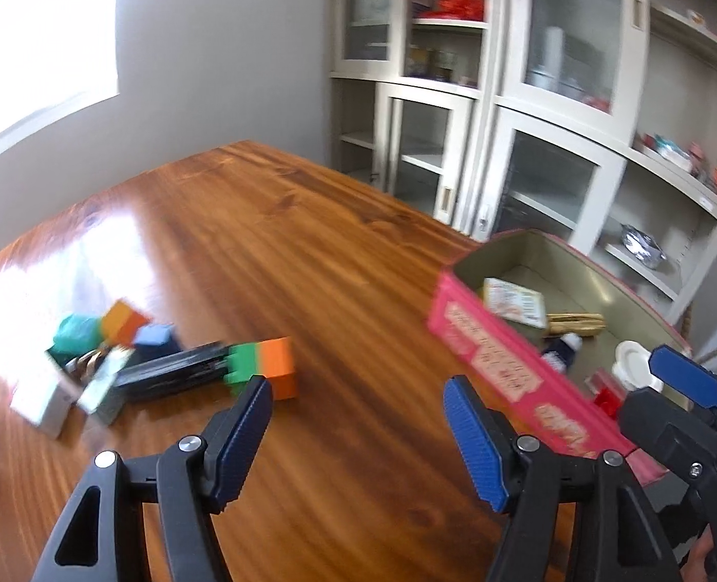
camera to point (238, 296) distance pls
Answer in meters. Return JSON.
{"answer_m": 0.292}
I need to know if point (263, 280) is closer than 0.2 m to the camera. Return JSON.
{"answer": false}
Farther one, point (267, 205) or point (593, 310)? Return JSON.
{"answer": "point (267, 205)"}
Is point (520, 349) or point (350, 342) the nearer one? Return JSON.
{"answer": "point (520, 349)"}
Please report the distance between the lens and point (188, 412). Answer in meters. Return JSON.
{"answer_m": 0.196}
Next, the distance between point (593, 310) and point (520, 349). Answer in meters. Return JSON.
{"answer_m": 0.189}
